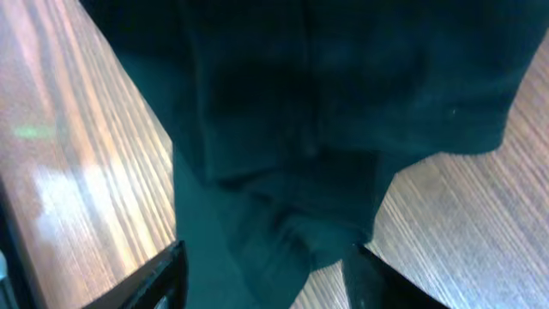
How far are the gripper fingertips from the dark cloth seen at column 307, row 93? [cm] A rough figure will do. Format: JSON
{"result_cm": 10}
